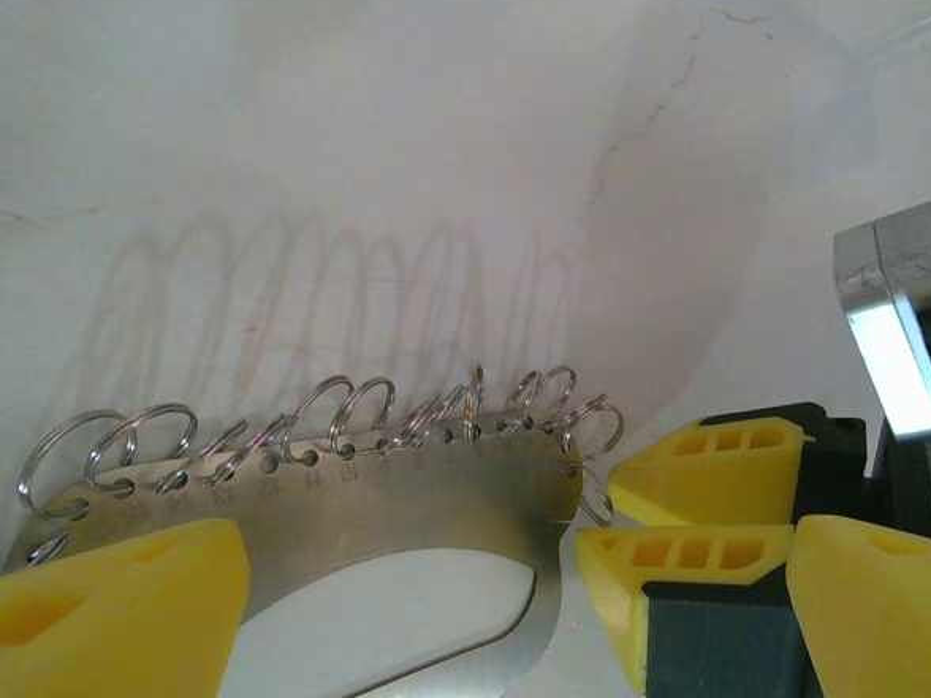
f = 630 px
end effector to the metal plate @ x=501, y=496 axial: 3in
